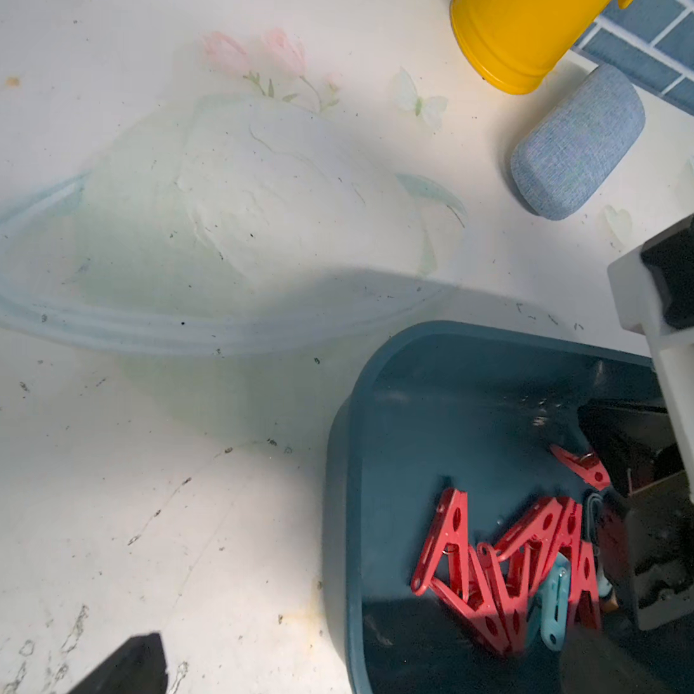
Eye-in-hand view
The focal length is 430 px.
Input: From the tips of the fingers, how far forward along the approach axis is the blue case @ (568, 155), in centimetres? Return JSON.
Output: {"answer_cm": 27.0}
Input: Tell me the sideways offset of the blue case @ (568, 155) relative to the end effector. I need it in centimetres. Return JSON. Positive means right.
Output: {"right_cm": 14.2}
